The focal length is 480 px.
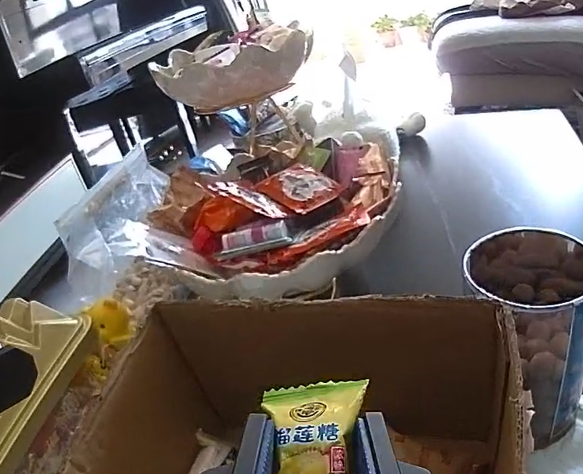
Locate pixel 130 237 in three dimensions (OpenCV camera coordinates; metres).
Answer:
(-0.194, -0.003, 0.564)

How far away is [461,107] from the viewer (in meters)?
1.71

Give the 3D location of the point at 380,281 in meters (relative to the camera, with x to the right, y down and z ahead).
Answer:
(0.098, 0.048, 0.527)

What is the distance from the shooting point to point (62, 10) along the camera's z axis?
1717 millimetres

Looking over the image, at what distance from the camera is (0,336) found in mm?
356

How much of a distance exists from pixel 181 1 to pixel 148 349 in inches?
103.64

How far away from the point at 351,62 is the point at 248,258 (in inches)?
14.60

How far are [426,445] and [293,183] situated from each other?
314 mm

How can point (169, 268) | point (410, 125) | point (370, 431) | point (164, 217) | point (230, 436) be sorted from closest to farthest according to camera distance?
point (370, 431) → point (230, 436) → point (169, 268) → point (164, 217) → point (410, 125)

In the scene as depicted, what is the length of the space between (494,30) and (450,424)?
1615mm

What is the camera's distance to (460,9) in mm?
1929

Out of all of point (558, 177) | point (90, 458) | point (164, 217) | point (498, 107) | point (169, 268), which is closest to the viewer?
point (90, 458)

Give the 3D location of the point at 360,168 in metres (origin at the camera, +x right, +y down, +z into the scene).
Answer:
(0.076, -0.077, 0.533)

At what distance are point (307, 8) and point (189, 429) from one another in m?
4.14

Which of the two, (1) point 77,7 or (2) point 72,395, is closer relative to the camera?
(2) point 72,395

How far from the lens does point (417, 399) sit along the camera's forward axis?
0.30 meters

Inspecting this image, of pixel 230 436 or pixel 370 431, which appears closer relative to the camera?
pixel 370 431

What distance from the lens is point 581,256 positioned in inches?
11.27

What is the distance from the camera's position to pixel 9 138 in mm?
1629

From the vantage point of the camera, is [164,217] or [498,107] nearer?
[164,217]

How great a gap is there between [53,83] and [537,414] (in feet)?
5.54

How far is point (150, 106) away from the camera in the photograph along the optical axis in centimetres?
202.5

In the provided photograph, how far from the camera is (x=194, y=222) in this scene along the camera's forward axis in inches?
21.61
